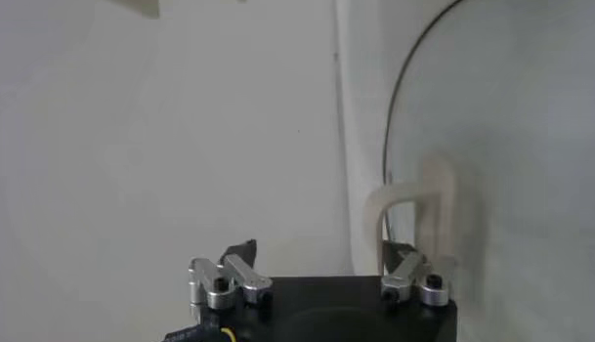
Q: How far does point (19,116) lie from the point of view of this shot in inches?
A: 18 in
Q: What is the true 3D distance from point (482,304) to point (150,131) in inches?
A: 18 in
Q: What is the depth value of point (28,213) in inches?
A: 19 in
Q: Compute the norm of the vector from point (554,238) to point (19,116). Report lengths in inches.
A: 23 in
